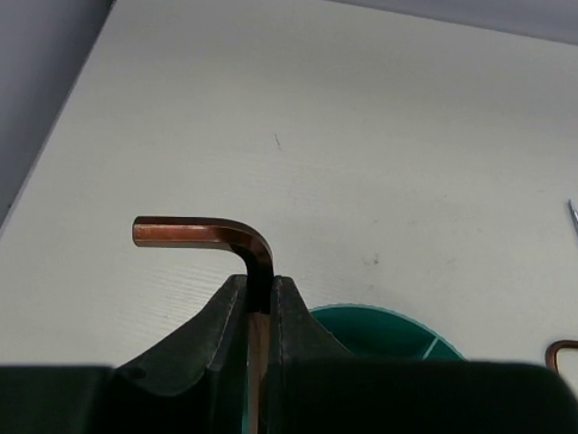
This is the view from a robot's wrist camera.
Query: What's the camera depth reading for the teal bowl located at (x=399, y=328)?
Result: 9.6 in
Query: Is the surface at (x=23, y=35) set back farther from the camera than the dark L-shaped hex key located at (x=221, y=235)? True or false?
Result: true
Query: For this image, determine the depth of the surface at (x=74, y=87).
Result: 16.7 in
Query: Find the depth of the surface at (x=418, y=22).
Result: 19.4 in
Query: How far back from the lens is the surface at (x=464, y=1)?
Result: 19.7 in
